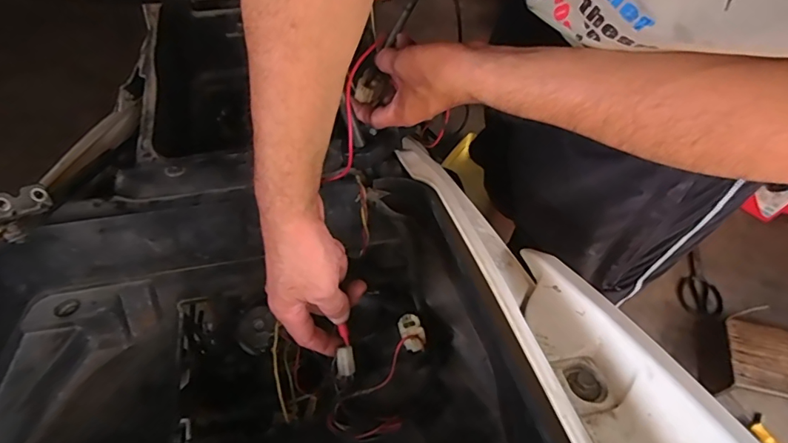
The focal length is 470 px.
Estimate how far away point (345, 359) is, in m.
0.417
